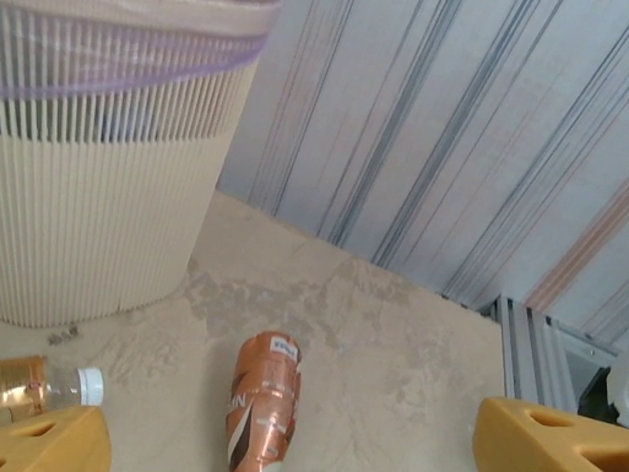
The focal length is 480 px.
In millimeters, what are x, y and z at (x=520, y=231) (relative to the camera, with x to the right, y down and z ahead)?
(278, -6, 663)

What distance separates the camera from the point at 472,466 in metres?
0.46

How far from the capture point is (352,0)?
0.58 meters

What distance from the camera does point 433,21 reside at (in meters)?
0.57

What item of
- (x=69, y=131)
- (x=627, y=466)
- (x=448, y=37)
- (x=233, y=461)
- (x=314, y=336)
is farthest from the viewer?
(x=448, y=37)

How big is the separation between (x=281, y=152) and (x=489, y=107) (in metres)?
0.28

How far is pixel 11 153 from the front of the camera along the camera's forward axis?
28.7cm

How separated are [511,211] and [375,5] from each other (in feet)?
1.04

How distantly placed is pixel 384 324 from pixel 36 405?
1.256ft

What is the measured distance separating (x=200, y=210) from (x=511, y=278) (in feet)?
1.56

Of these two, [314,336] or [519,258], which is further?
[519,258]

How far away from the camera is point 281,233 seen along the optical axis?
0.65 meters

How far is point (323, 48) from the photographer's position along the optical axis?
2.024 feet

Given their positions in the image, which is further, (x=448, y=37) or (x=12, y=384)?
(x=448, y=37)

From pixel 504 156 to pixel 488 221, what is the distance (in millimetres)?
94

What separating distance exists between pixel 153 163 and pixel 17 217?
102mm

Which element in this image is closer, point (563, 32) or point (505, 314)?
point (563, 32)

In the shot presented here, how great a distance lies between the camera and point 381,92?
0.62 metres

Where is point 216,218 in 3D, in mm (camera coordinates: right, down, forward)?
(-129, -22, 625)

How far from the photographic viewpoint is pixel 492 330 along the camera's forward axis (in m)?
0.64

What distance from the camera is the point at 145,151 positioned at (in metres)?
0.34

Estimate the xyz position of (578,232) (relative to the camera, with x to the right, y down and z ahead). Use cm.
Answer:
(34.4, -0.4, 64.4)

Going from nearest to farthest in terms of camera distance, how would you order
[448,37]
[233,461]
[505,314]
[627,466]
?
1. [627,466]
2. [233,461]
3. [448,37]
4. [505,314]
